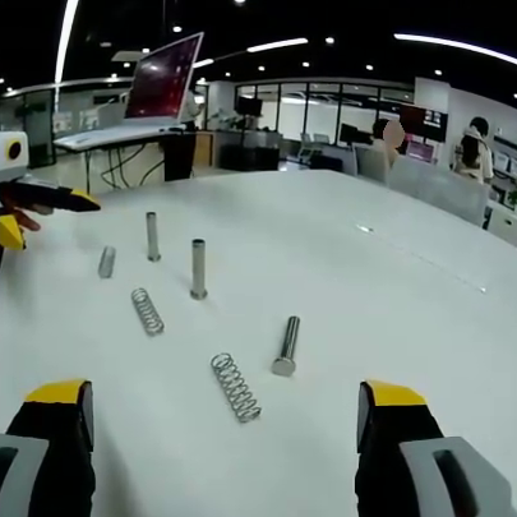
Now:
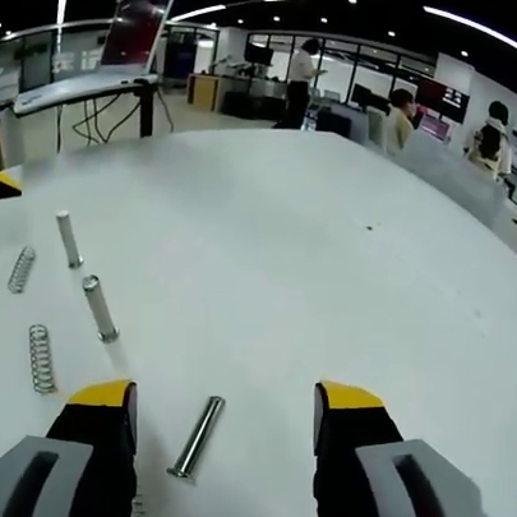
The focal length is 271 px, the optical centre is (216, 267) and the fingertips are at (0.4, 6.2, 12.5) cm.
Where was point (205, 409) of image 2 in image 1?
[288, 323]
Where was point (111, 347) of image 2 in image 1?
[203, 303]
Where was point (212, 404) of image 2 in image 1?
[291, 320]
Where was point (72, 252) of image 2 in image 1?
[152, 247]
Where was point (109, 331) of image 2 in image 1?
[202, 290]
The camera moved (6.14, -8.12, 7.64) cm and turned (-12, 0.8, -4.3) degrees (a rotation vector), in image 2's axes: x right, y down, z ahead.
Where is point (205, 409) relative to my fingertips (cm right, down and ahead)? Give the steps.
Match in image 1: (288, 323)
Lens distortion: too large to triangulate
Depth ~ 15.2 cm
Right of the camera ~ -0.7 cm
Down from the camera ~ 8.8 cm
Offset = (right, down, depth) - fingertips = (-0.7, 8.8, 15.2) - (0.4, 6.2, 12.5) = (-1.1, 2.6, 2.7) cm
Is that point where the fingertips would close? no
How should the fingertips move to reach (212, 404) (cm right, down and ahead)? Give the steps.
Match in image 1: (291, 320)
Lens distortion: too large to triangulate
Depth ~ 15.4 cm
Right of the camera ~ -0.2 cm
Down from the camera ~ 8.5 cm
Offset = (right, down, depth) - fingertips = (-0.2, 8.5, 15.4) - (0.4, 6.2, 12.5) = (-0.6, 2.3, 2.9) cm
Is that point where the fingertips would close? no
